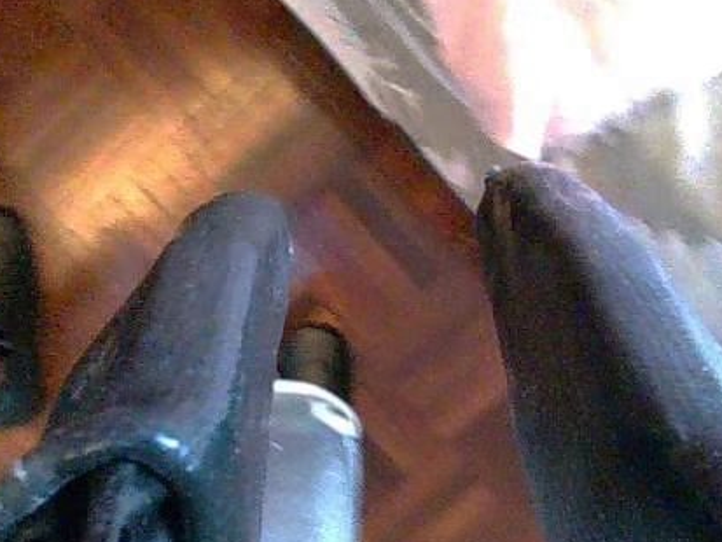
Between the spot at x=436, y=350 and the spot at x=495, y=48, the one that lies farther from the camera is the spot at x=436, y=350.
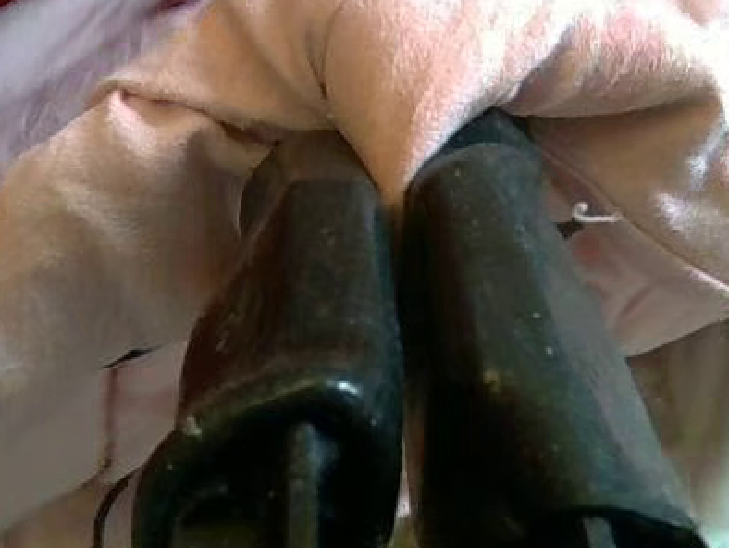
Between the spot at x=352, y=73 and the spot at x=73, y=41, the one that lies farther from the camera is the spot at x=73, y=41.
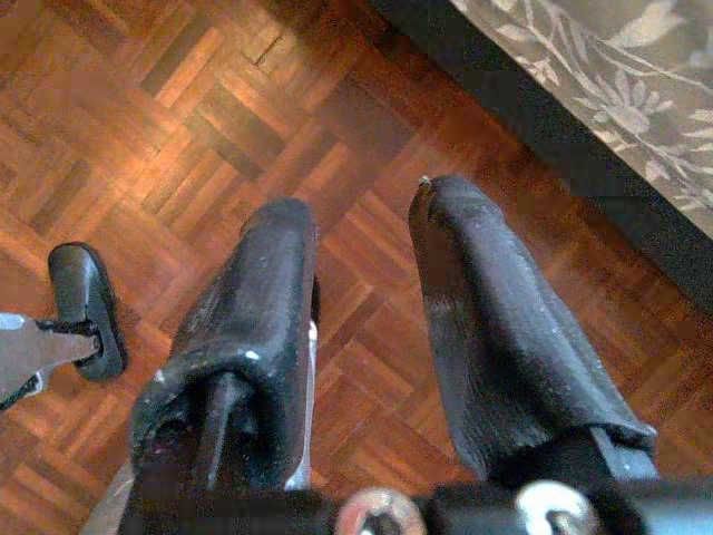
Between the spot at x=650, y=159 and the spot at x=106, y=35, the one that lies farther from the camera is the spot at x=106, y=35.
